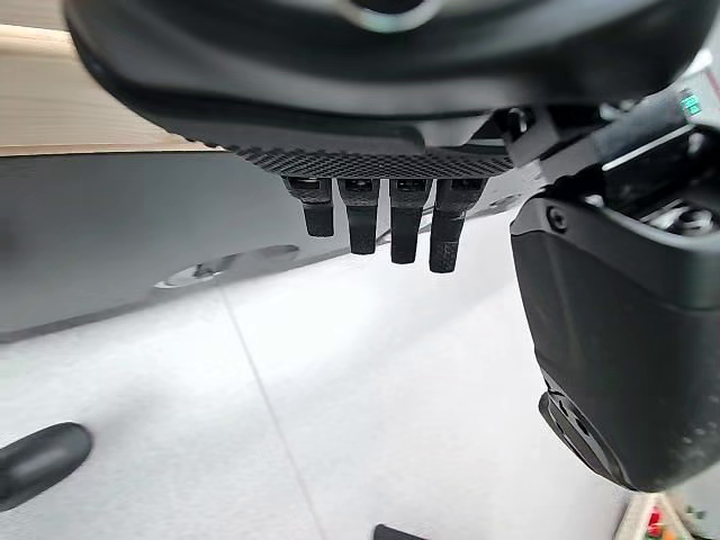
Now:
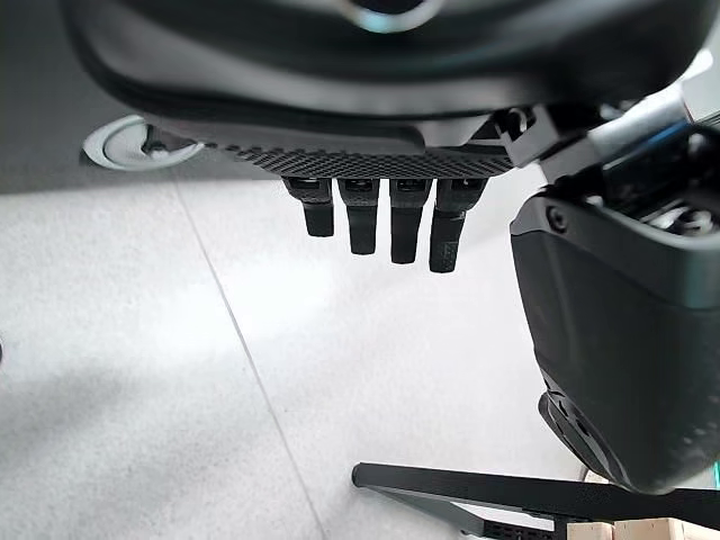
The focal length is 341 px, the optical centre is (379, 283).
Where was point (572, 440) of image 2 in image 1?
on the gripper
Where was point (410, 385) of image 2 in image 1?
[429, 445]
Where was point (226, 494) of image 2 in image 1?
out of view
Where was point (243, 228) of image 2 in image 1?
[276, 318]
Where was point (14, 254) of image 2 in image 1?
[104, 371]
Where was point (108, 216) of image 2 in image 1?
[171, 328]
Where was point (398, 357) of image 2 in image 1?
[418, 418]
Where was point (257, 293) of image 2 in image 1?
[287, 374]
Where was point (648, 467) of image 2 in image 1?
on the gripper
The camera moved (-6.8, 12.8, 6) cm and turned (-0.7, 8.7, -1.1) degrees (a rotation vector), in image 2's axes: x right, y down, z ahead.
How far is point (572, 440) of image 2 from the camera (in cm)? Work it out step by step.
In image 1: it moves with the camera, so can't triangulate
Depth ≈ 8.6 cm
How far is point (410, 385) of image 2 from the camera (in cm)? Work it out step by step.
In image 1: (429, 445)
Lens distortion: small
With the camera's turn undone = (429, 445) rotated by (0.7, -8.7, 1.1) degrees = (374, 439)
Parallax in y = 439 − 385 = 54 px
Pixels from centre = 439 − 283 = 156 px
Depth = (focal length × move down − pixels from centre × move ahead) ÷ parallax = (341 × 12.8 − 156 × 6) ÷ 54 = (4364.8 − 936) ÷ 54 = 3428.8 ÷ 54 = 63.5 cm
